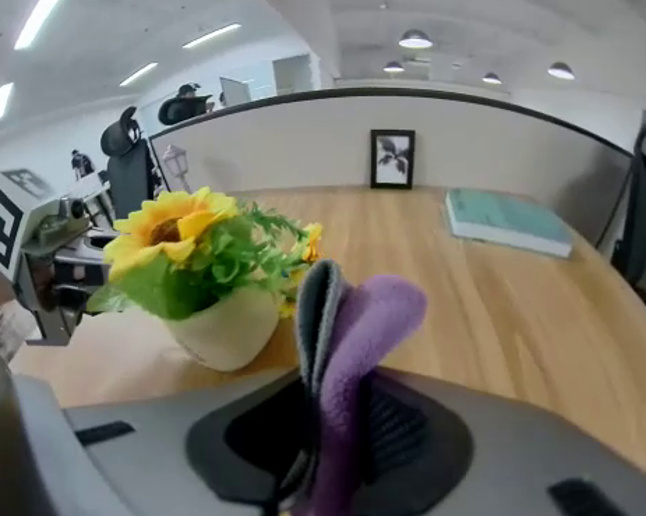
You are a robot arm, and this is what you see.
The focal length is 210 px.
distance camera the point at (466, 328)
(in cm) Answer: 19.3 cm.
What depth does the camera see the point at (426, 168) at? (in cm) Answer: 50.9 cm.
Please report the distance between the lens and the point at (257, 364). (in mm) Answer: 189 mm.
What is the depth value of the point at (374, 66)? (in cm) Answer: 423.3 cm.
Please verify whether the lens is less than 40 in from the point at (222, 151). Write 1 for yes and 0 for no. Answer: 1
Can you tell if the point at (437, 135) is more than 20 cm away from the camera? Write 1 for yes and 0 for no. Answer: 1
